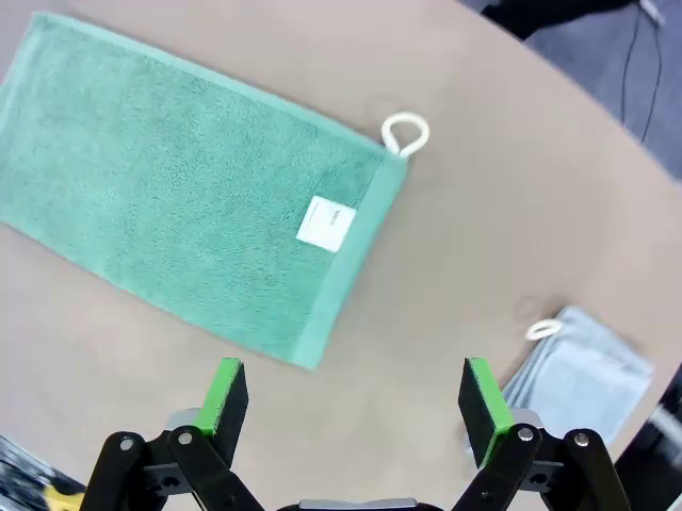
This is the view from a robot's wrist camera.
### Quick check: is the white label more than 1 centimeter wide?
Yes

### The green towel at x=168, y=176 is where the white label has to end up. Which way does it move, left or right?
Left

